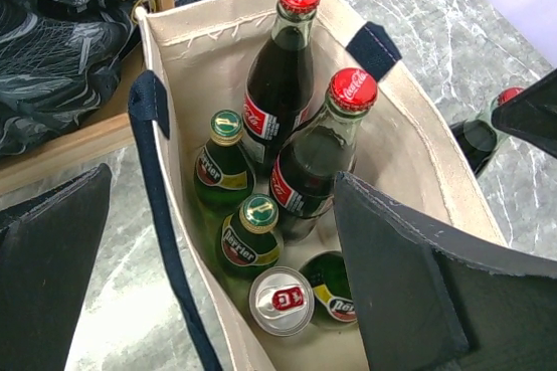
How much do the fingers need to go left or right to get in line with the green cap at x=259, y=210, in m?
Close to 0.022 m right.
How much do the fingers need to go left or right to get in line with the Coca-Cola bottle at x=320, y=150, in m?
Close to 0.063 m right.
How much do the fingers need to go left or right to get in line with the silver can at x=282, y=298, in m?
Close to 0.041 m right.
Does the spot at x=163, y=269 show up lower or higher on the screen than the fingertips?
In the photo, the spot at x=163, y=269 appears lower than the fingertips.
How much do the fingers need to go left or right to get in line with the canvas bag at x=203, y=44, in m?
Close to 0.023 m left.
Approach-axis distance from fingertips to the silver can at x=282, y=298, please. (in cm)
About 1.6 cm along the axis.
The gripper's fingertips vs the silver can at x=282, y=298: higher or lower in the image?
The gripper's fingertips are higher in the image.
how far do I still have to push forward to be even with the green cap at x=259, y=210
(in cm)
5.8 cm or so.
